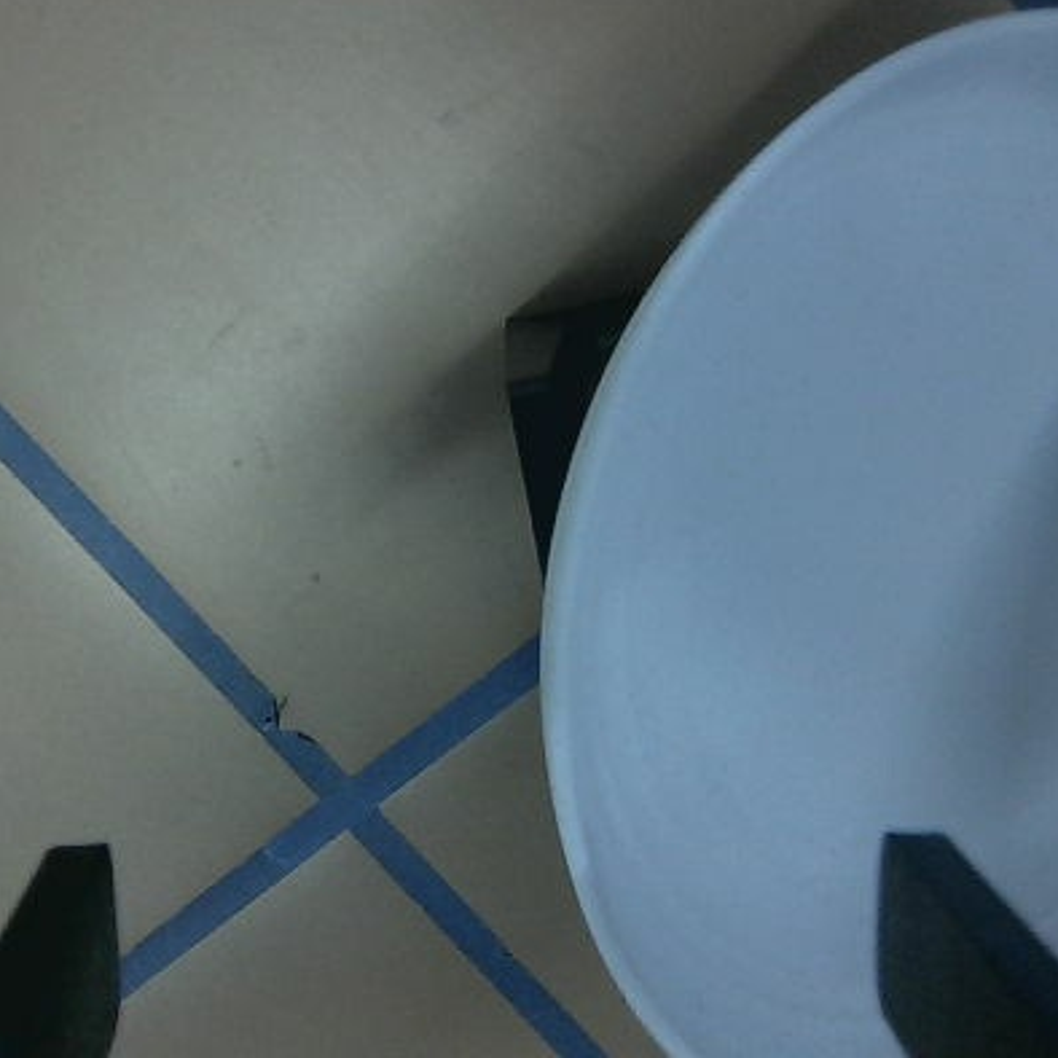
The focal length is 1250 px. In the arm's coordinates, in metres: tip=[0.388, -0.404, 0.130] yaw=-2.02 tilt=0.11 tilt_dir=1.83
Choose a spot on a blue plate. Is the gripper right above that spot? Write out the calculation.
Blue plate: pixel (922, 549)
Going straight down, the gripper lands at: (493, 556)
Offset right in the picture ≈ 0.087 m
Offset up in the picture ≈ 0.011 m
Picture right, in the arm's axes = (cos(yaw), sin(yaw)) = (cos(-2.02), sin(-2.02)) = (-0.434, -0.901)
Picture up, in the arm's axes = (-sin(yaw), cos(yaw)) = (0.901, -0.434)
Move = offset right · picture right + offset up · picture up = 0.087 · (-0.434, -0.901) + 0.011 · (0.901, -0.434) = (-0.028, -0.083) m
Goal = tip + move = (0.388, -0.404) + (-0.028, -0.083) = (0.360, -0.487) m
Length of the move = √((-0.028)² + (-0.083)²) = 0.088 m
Lined up (within 0.02 m)? 0.088 ≥ 0.02, so no
